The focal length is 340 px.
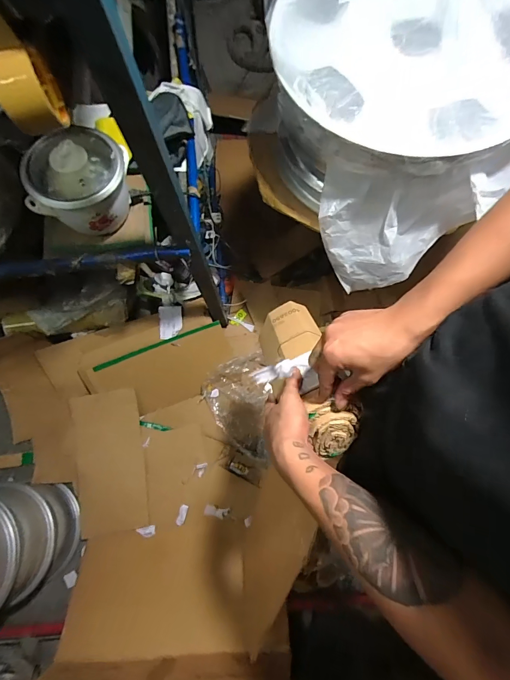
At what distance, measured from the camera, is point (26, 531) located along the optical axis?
120.4 cm

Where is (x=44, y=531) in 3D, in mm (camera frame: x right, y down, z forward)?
(-771, 703, 1253)

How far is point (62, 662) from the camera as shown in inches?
41.43

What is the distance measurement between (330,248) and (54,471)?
1400mm

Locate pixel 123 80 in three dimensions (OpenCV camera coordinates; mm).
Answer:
(-164, -324, 425)

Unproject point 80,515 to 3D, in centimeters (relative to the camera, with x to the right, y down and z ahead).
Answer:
(-70.2, 70.4, 137.2)

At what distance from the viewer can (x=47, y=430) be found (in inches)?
56.06

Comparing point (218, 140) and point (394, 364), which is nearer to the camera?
point (394, 364)

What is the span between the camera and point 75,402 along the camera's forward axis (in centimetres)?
141.9

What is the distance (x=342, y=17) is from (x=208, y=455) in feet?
4.38

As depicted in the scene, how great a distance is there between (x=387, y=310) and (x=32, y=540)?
145.9cm

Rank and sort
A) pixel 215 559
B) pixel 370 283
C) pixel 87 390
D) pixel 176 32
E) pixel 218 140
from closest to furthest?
pixel 370 283
pixel 176 32
pixel 215 559
pixel 87 390
pixel 218 140

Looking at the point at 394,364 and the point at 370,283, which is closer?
the point at 394,364

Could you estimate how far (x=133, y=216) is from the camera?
2.887ft

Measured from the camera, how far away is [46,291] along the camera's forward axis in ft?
4.46

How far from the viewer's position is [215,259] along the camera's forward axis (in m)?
1.45

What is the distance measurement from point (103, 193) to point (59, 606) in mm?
1510

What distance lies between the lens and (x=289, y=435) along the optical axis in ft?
1.30

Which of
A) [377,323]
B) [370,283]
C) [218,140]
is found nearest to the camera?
[377,323]

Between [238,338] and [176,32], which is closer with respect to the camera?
[176,32]

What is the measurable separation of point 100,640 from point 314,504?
49.73 inches

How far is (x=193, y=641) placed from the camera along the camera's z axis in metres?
1.07

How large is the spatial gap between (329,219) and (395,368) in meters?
0.40
